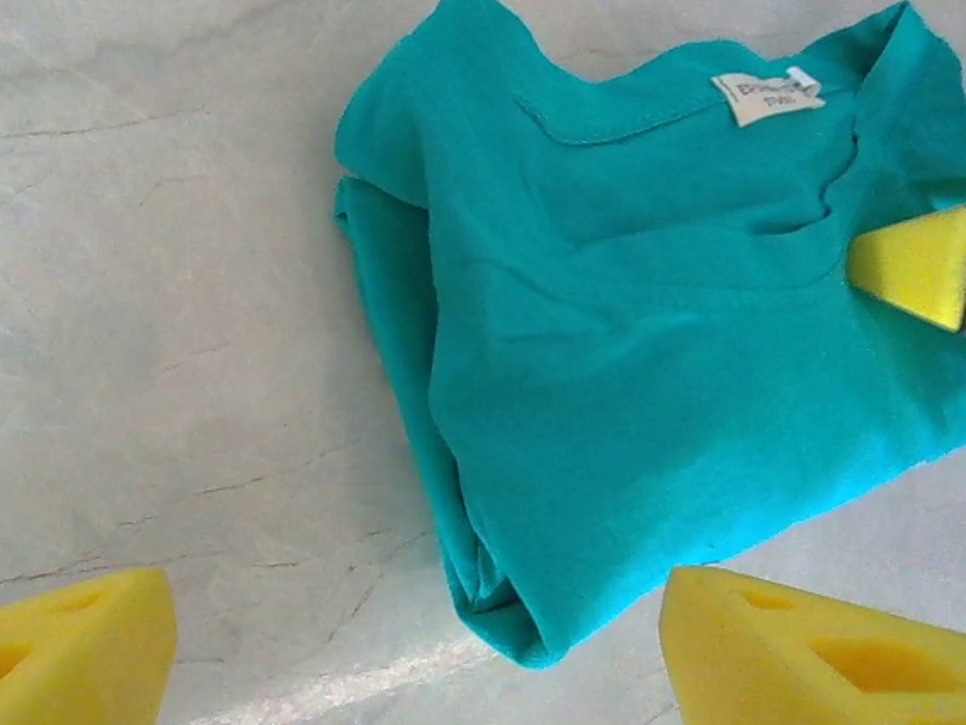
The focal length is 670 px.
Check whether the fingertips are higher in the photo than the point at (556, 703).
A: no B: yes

B

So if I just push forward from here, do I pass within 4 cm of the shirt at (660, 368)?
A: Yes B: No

B

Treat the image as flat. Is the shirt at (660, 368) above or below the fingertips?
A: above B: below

A

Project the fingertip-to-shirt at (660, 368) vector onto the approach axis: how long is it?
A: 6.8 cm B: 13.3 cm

A

